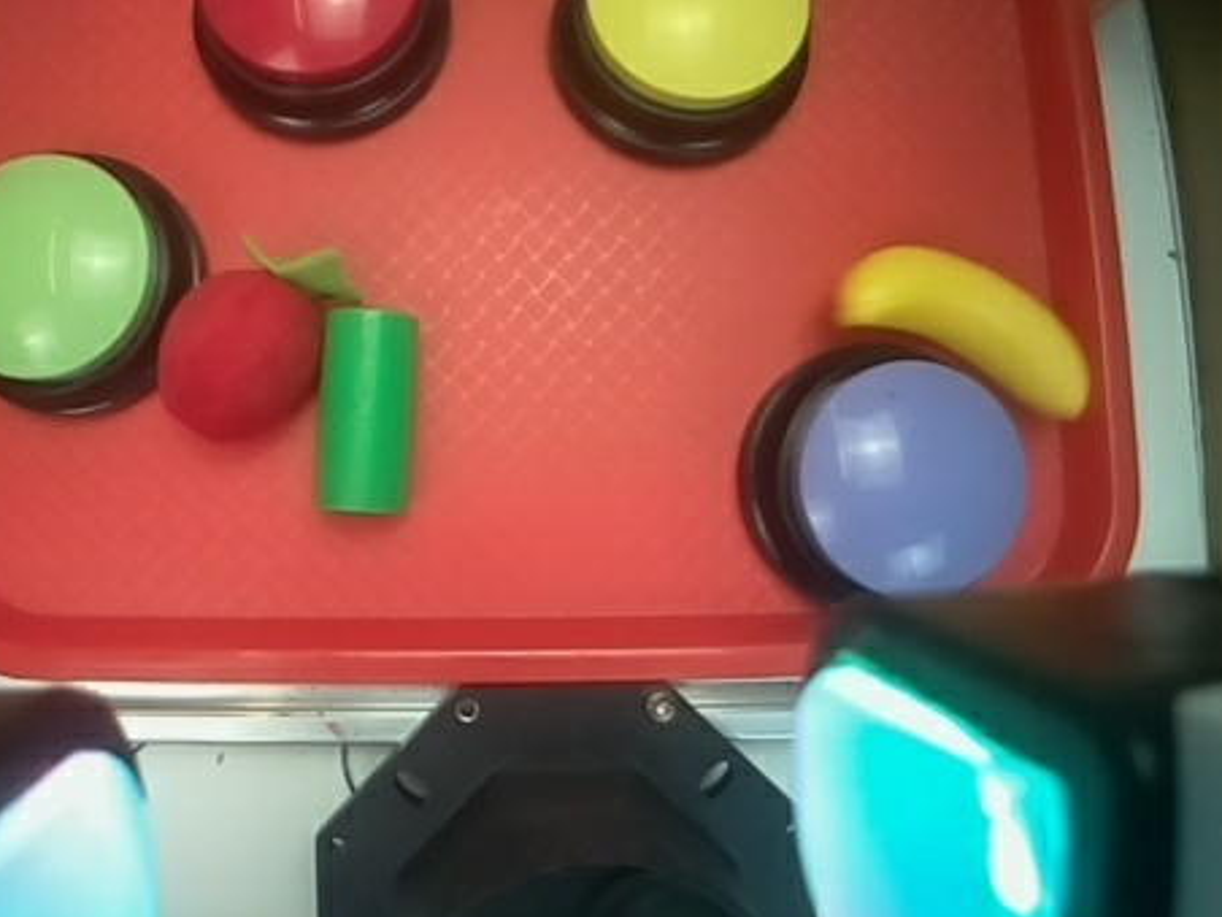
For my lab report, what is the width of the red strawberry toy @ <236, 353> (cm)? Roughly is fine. That'd be about 5 centimeters.
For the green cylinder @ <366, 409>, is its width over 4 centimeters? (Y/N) N
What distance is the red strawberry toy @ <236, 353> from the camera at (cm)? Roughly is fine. It's roughly 25 centimeters from the lens.
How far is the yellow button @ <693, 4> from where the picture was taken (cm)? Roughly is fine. It's roughly 27 centimeters from the lens.
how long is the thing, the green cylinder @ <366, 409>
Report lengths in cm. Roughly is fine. I'd say 6 centimeters.
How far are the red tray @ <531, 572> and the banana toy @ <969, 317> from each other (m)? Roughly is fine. Close to 0.16 meters.
